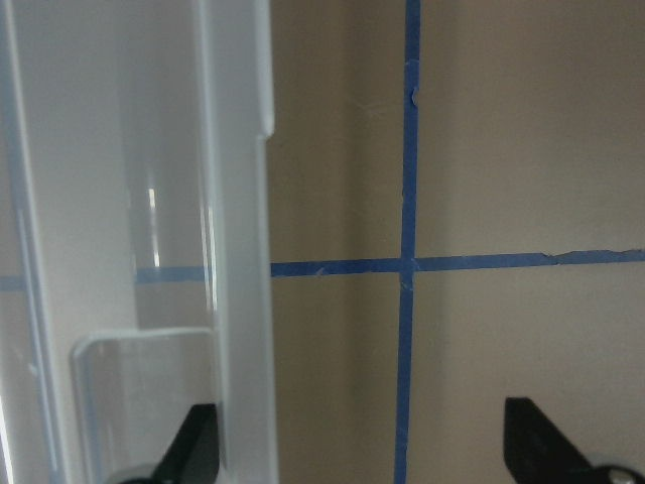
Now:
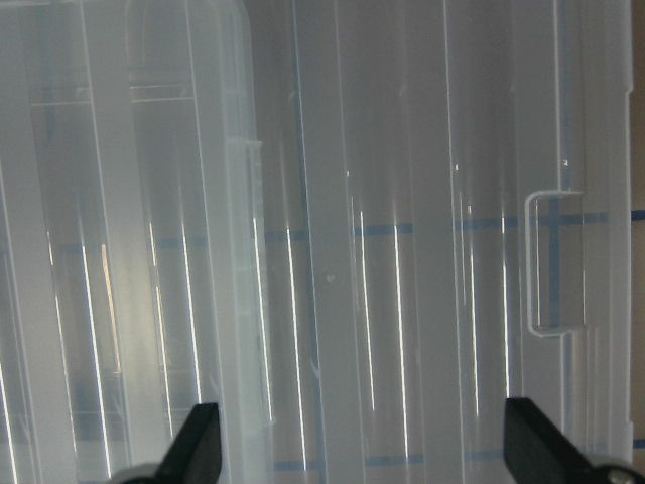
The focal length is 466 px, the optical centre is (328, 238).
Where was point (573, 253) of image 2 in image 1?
[432, 309]
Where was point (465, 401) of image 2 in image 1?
out of view
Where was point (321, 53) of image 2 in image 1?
out of view
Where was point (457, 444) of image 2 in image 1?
out of view
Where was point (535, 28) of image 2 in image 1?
out of view
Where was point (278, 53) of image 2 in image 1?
out of view
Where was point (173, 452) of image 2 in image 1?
on the gripper
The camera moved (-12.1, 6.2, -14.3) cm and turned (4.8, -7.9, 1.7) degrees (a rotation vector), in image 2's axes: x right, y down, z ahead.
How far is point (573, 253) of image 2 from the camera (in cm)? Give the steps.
Same point in image 1: (432, 309)
Lens distortion: small
Without the rotation = (432, 309) rotated by (-4.8, 7.9, -1.7) degrees = (507, 349)
Parallax in y = 349 - 253 = 96 px
Pixels from centre = 349 - 238 = 111 px
Depth = (focal length × move down - pixels from centre × move ahead) / parallax = (466 × 6.2 - 111 × (-14.3)) / 96 = (2889.2 - (-1587.3)) / 96 = 4476.5 / 96 = 46.6 cm
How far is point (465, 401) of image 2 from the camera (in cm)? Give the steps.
Same point in image 1: out of view, so can't triangulate
Depth ≈ 47.9 cm
